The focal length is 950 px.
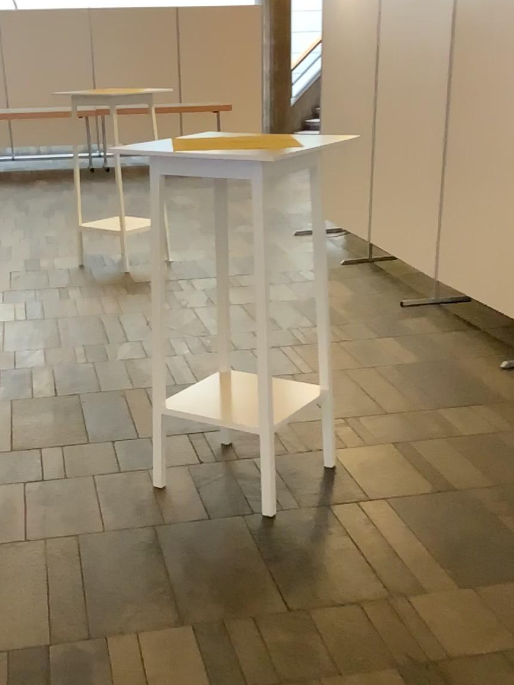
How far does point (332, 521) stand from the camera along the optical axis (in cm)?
311

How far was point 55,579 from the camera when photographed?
277cm

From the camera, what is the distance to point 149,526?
310 centimetres

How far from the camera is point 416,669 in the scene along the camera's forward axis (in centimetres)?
235

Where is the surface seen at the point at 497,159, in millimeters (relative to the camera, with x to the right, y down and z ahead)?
(1201, -907, 4916)

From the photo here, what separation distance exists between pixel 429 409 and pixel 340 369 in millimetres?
668

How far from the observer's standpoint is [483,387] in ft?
14.2

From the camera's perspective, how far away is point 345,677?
2322 mm

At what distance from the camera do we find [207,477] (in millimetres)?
3442

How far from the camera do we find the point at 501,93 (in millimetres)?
4838

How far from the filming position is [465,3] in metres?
5.19

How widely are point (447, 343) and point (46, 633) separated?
120 inches

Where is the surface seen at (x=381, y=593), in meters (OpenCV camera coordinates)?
(0.36, 0.72, 2.69)

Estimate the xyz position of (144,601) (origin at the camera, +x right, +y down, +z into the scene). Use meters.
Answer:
(-0.32, 0.74, 2.66)
